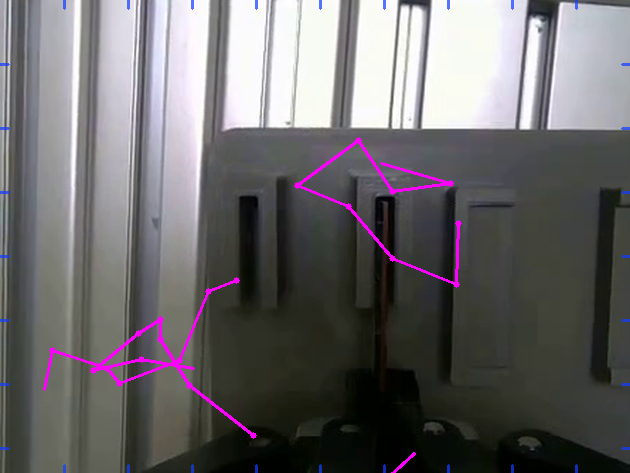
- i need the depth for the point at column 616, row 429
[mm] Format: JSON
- {"result_mm": 170}
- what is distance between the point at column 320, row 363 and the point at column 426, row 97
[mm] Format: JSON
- {"result_mm": 87}
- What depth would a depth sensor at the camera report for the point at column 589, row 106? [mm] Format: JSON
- {"result_mm": 169}
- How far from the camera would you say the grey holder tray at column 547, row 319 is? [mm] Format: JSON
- {"result_mm": 167}
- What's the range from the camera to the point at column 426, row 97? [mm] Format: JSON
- {"result_mm": 171}
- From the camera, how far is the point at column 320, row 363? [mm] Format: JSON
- {"result_mm": 169}
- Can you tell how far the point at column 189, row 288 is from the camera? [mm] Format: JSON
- {"result_mm": 179}
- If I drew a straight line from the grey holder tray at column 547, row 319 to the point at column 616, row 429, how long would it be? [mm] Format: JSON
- {"result_mm": 42}
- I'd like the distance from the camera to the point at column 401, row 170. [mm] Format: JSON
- {"result_mm": 163}
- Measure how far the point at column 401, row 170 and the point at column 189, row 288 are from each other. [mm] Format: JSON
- {"result_mm": 76}
